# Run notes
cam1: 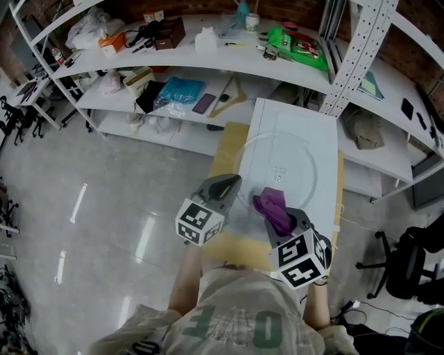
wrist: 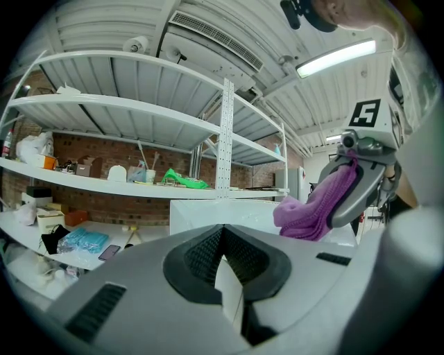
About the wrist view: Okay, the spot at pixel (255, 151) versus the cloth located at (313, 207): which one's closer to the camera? The cloth located at (313, 207).
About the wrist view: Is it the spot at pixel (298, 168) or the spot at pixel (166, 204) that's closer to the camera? The spot at pixel (166, 204).
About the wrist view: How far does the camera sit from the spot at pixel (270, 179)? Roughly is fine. 219 cm.
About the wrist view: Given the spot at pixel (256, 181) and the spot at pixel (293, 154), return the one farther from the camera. The spot at pixel (293, 154).
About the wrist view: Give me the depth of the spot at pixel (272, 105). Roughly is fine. 198 cm.
